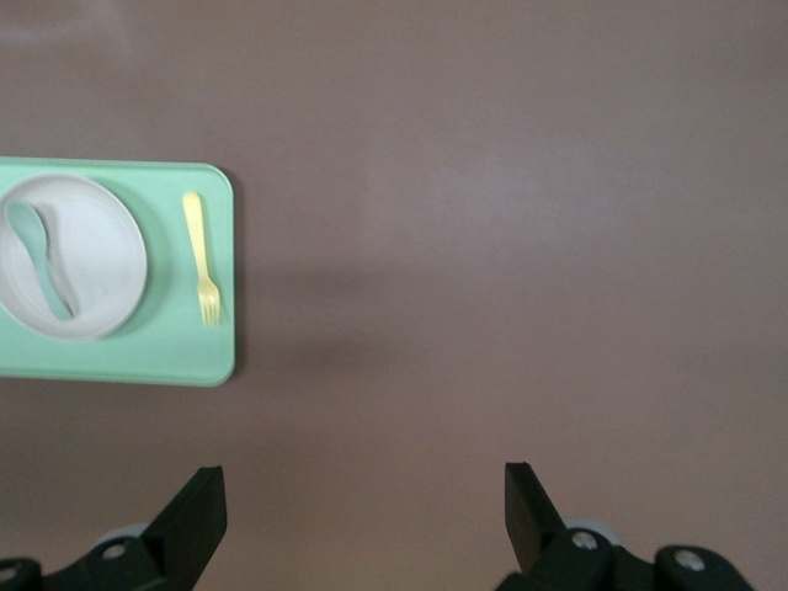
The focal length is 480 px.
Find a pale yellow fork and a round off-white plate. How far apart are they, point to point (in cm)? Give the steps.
Pale yellow fork: pixel (202, 257), depth ≈ 56.9 cm
Round off-white plate: pixel (69, 255), depth ≈ 57.6 cm
Difference across the image ≈ 16.7 cm
Depth difference = 57.6 - 56.9 = 0.7 cm
Straight-line distance = √(difference across the image² + depth difference²) = √(16.7² + 0.7²) = 16.7 cm
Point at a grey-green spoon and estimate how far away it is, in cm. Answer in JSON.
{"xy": [41, 259], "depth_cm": 56.5}
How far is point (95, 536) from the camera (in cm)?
63.4
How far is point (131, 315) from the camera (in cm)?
58.3
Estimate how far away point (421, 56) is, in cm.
52.9
